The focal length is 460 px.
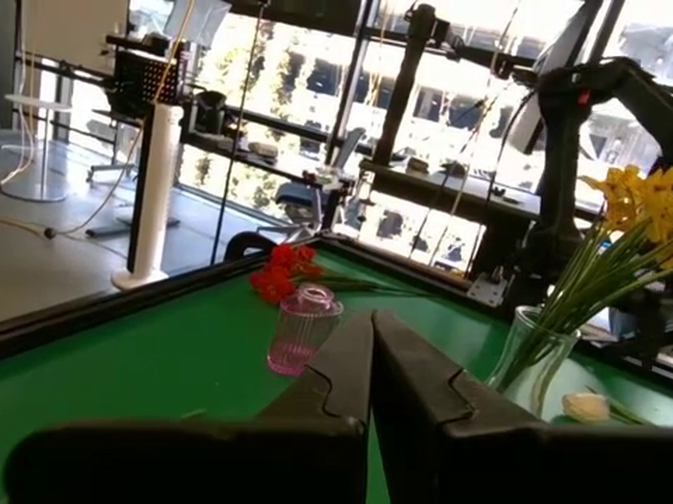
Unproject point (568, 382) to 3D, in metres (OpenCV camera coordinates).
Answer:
(0.296, 0.168, 0.587)

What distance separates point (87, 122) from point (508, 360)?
4464 millimetres

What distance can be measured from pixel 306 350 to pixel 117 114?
239.3cm

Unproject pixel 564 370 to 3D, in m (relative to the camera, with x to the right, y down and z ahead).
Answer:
(0.308, 0.161, 0.622)

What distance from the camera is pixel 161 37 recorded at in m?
2.139

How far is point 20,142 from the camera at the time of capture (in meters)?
3.924

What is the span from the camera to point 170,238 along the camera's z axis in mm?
2932

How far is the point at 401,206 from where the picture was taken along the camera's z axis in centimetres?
125.9

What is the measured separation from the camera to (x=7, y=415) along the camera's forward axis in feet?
0.968

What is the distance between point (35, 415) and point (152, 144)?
195.7 centimetres

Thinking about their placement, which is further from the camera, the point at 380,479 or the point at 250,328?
the point at 250,328

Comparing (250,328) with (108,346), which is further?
(250,328)

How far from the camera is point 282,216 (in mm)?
3522

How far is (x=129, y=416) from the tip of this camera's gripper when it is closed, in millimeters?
286

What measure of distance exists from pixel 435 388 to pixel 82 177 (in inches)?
165.61

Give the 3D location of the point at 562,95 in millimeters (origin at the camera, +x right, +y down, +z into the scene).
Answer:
(344, -238, 703)

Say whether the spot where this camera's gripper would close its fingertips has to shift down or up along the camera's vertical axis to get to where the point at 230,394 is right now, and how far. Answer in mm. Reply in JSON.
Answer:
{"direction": "down", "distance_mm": 101}

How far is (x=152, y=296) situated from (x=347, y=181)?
6.015 feet

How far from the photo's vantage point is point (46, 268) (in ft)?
7.111

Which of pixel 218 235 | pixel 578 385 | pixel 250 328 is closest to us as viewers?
pixel 250 328

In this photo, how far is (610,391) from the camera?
599 millimetres

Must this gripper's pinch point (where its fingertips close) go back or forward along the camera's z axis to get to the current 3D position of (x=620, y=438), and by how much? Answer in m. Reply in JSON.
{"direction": "back", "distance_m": 0.074}

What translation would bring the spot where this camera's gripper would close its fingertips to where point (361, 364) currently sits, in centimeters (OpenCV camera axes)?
(-0.2, -0.1, -3.3)

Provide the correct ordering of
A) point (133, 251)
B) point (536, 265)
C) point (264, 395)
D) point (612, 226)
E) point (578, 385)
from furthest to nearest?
point (133, 251), point (536, 265), point (578, 385), point (264, 395), point (612, 226)

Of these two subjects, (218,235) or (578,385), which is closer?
(578,385)

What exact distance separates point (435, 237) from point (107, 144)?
371.8cm

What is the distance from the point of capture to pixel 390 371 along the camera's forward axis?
0.259 feet
